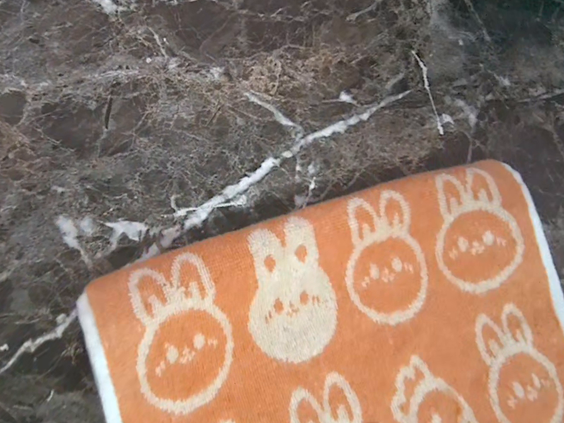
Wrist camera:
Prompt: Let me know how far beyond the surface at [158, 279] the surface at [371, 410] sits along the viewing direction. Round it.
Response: 5 centimetres

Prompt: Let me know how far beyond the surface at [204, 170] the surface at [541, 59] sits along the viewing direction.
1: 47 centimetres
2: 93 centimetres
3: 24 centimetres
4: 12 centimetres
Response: 4

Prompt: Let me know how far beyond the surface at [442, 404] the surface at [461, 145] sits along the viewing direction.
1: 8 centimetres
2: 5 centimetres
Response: 2

